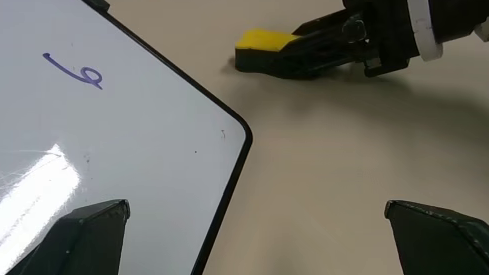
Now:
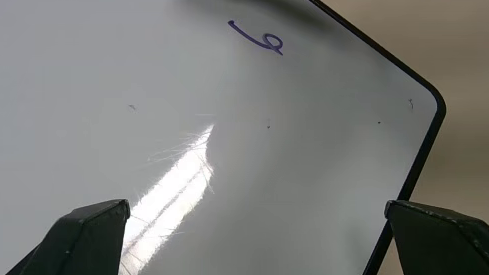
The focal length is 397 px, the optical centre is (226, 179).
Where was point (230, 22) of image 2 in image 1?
[45, 55]
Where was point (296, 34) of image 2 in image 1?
[115, 68]
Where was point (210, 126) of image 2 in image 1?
[28, 161]
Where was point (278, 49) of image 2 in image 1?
[97, 83]
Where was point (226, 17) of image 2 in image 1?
[41, 49]
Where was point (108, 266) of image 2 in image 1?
on the gripper
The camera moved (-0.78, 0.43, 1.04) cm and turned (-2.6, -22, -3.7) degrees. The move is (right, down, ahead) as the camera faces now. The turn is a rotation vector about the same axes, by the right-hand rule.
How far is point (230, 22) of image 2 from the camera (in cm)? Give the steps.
Same point in image 1: (45, 55)
Lens distortion: small
Without the rotation = (45, 55) rotated by (2.6, 22, 3.7) degrees = (215, 41)
Parallax in y = 41 − 22 = 19 px
Pixels from centre = 41 − 179 = -138 px
Depth = (focal length × move down − pixels from centre × move ahead) ÷ parallax = (397 × 0.43 − (-138) × 1.04) ÷ 19 = (170.71 − (-143.52)) ÷ 19 = 314.23 ÷ 19 = 16.5 cm
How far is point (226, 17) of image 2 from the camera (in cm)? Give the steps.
Same point in image 1: (41, 49)
Lens distortion: small
Without the rotation = (41, 49) rotated by (2.6, 22, 3.7) degrees = (212, 35)
Parallax in y = 35 − 17 = 18 px
Pixels from centre = 35 − 179 = -144 px
Depth = (focal length × move down − pixels from centre × move ahead) ÷ parallax = (397 × 0.43 − (-144) × 1.04) ÷ 18 = (170.71 − (-149.76)) ÷ 18 = 320.47 ÷ 18 = 17.8 cm
